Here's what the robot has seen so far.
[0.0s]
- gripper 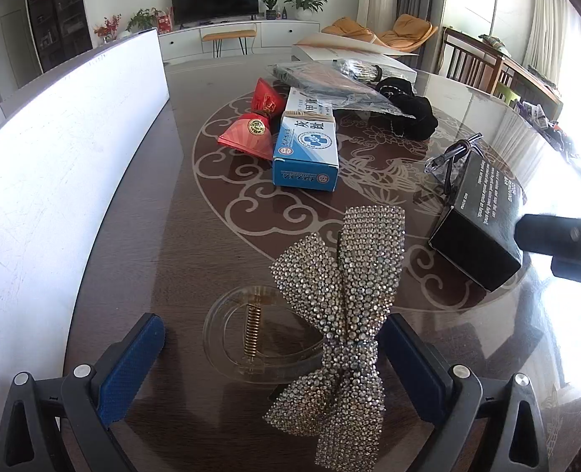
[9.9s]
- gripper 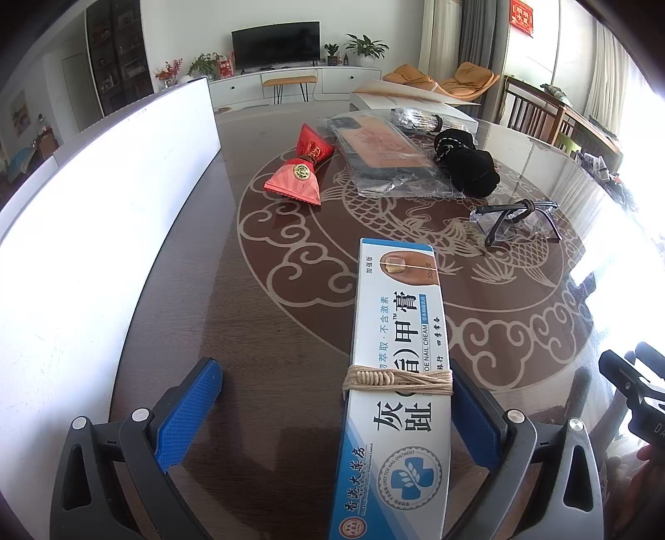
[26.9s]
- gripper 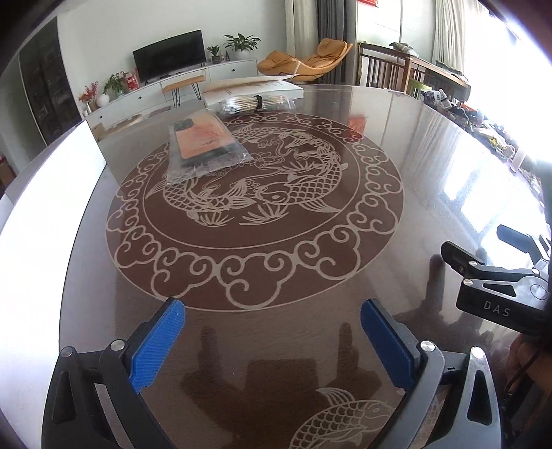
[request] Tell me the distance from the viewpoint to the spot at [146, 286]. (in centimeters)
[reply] 14.9
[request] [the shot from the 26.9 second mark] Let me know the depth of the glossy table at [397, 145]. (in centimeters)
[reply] 26.4
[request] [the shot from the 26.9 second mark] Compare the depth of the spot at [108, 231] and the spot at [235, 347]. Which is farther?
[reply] spot at [108, 231]
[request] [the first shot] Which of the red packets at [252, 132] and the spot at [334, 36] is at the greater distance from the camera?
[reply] spot at [334, 36]
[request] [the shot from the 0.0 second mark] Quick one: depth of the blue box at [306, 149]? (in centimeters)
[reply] 16.1
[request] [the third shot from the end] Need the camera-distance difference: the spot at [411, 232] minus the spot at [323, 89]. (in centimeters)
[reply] -5.6
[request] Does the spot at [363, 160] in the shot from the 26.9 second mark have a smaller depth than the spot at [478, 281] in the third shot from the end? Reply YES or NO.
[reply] NO
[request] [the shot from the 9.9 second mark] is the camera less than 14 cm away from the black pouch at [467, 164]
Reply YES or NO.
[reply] NO
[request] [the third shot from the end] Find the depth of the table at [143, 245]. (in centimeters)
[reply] 13.8
